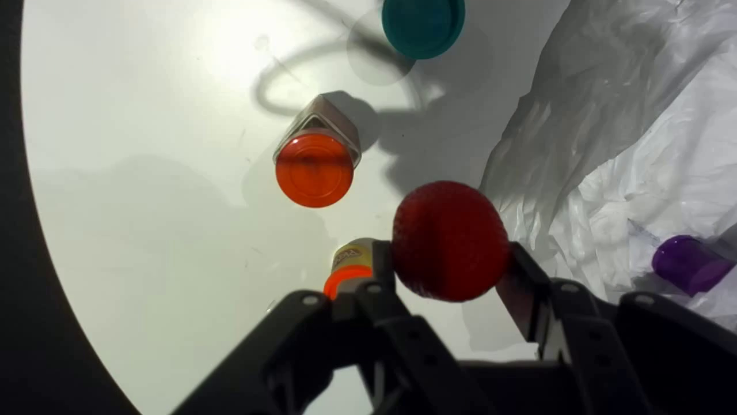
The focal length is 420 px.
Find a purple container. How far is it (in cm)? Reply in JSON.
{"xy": [688, 265], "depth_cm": 36.6}
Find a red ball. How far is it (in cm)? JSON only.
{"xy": [449, 230], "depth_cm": 15.2}
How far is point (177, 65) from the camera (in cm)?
30.6
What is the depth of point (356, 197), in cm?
35.5
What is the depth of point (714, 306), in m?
0.358
